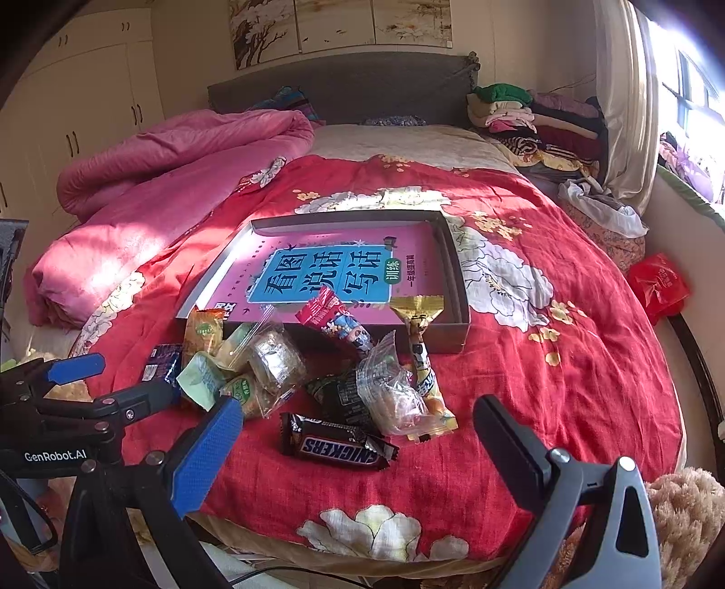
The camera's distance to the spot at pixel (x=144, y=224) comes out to 0.40 m.
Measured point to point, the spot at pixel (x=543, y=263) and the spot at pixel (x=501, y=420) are 0.32 m apart.
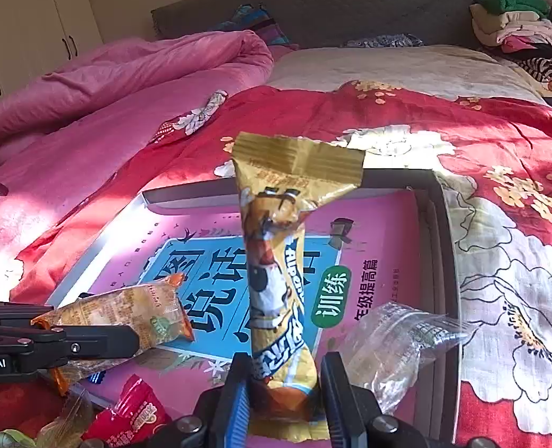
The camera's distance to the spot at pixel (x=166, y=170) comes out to 0.43 m.
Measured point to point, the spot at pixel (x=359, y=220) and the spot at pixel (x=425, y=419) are 0.17 m apart.
